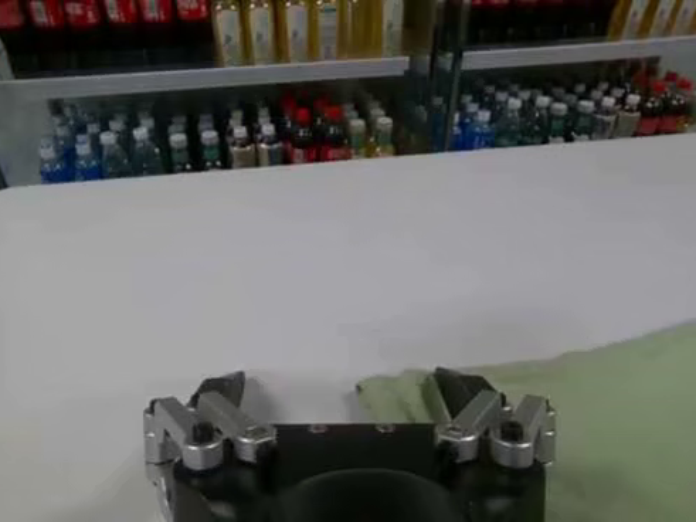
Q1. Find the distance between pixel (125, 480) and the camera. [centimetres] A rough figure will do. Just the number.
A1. 18

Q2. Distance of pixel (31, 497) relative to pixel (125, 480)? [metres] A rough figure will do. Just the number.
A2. 0.04

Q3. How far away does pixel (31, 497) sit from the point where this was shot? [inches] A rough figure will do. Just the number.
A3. 7

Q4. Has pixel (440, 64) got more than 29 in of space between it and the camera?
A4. yes

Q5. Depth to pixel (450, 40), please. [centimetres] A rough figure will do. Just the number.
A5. 102

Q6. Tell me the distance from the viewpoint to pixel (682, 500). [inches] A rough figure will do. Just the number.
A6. 7

